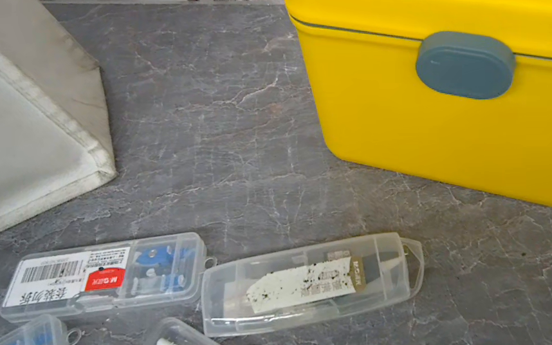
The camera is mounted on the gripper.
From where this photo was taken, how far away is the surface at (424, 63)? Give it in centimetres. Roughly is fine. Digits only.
21
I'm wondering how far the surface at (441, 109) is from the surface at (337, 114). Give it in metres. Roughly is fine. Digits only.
0.07
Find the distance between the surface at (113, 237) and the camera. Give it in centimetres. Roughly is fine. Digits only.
35
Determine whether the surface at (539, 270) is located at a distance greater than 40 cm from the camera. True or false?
false
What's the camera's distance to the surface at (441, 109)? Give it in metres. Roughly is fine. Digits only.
0.24
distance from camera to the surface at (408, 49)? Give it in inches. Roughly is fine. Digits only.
8
